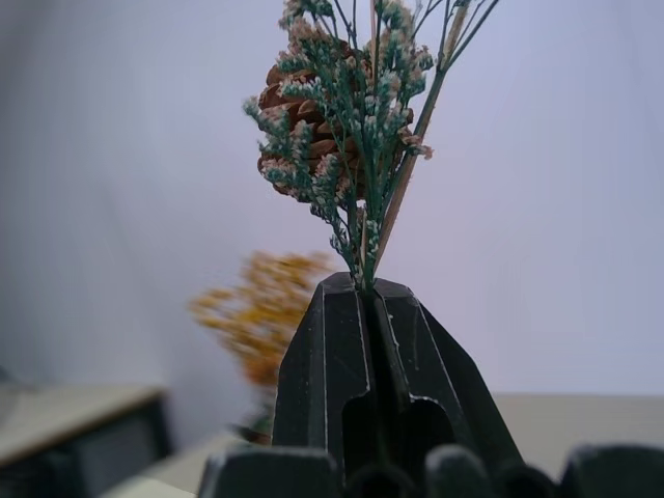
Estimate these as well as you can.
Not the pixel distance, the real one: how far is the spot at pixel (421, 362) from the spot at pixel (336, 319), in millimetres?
16 millimetres
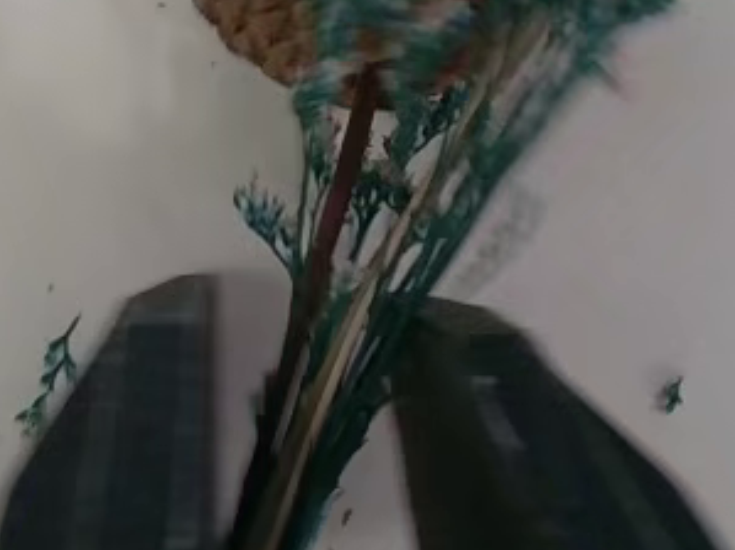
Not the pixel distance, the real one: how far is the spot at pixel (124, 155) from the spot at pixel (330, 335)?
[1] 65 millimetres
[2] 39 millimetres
[2] 39 millimetres
